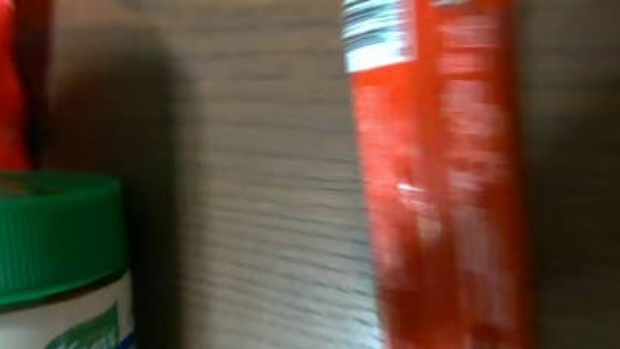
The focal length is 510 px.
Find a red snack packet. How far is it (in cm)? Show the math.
Position in the image: (429, 47)
Edge pixels: (369, 214), (522, 208)
Size in pixels = √((522 − 369)² + (214 − 208)²) = 153 px
Physical size ≈ 2.9 cm
Distance = focal length × physical size ÷ size in pixels = 510 × 2.9 ÷ 153 = 9.7 cm
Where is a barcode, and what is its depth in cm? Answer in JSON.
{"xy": [375, 44], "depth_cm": 9.4}
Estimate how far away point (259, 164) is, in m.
0.126
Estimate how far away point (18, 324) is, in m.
0.108
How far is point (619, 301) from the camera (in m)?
0.093
